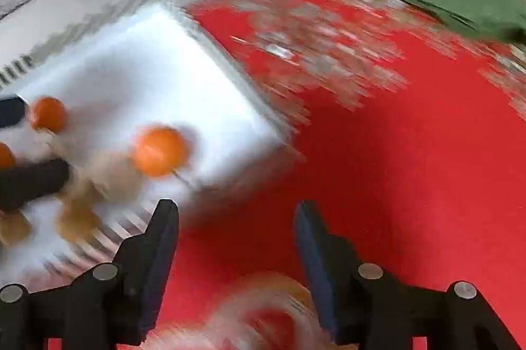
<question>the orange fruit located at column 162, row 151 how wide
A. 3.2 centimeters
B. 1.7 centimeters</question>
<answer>A</answer>
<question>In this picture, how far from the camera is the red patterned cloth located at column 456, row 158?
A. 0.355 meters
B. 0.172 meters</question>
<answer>B</answer>
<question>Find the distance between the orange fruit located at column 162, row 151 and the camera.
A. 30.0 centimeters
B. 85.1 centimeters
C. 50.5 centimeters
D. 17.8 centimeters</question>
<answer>D</answer>
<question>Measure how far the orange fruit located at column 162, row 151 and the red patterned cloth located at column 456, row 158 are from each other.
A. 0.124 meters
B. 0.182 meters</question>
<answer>B</answer>
